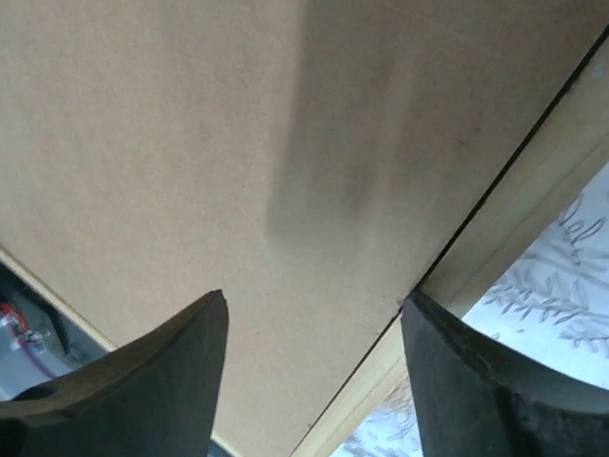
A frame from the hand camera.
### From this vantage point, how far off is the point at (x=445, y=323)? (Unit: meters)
0.11 m, roughly.

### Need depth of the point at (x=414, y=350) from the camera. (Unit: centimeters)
The camera is 13 cm from the point at (x=414, y=350).

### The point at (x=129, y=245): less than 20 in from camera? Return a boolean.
True

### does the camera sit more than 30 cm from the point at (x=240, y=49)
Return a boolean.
False

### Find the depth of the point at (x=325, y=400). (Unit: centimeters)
The camera is 22 cm from the point at (x=325, y=400).

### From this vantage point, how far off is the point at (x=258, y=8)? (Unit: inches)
It's roughly 5 in from the lens.

